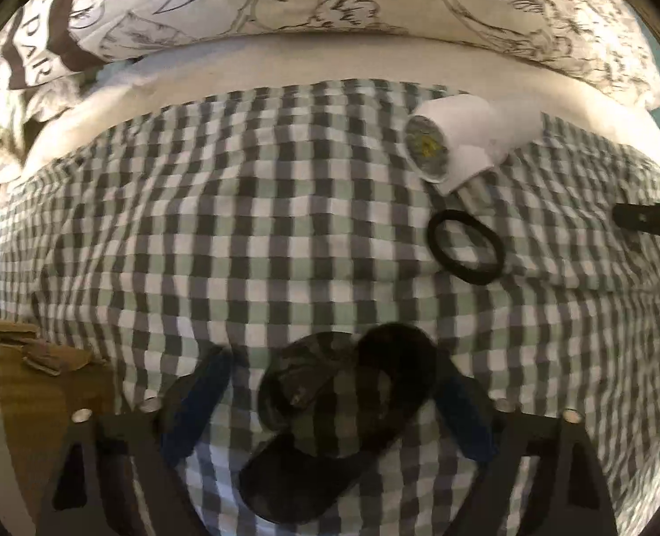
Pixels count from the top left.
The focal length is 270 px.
Is the surface at (360, 164) or the surface at (157, 72) the nearer one?
Options: the surface at (360, 164) | the surface at (157, 72)
the surface at (360, 164)
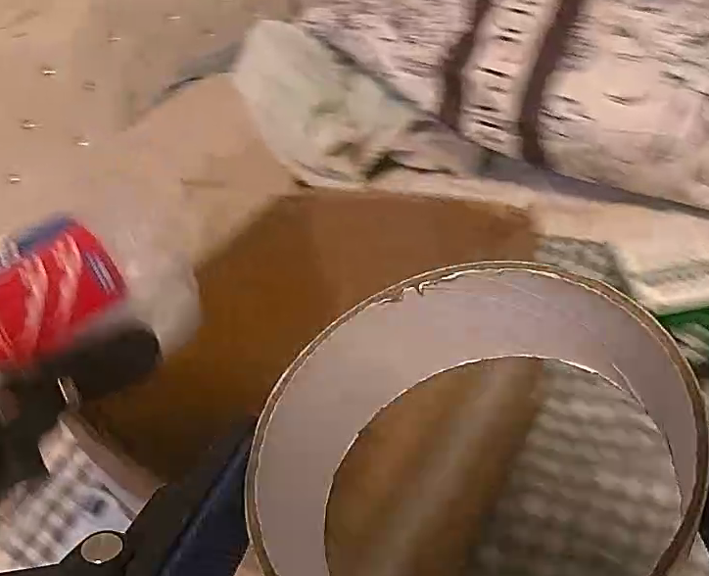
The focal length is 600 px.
Is the surface at (70, 521) or the surface at (113, 11) the nearer one?
Options: the surface at (113, 11) | the surface at (70, 521)
the surface at (70, 521)
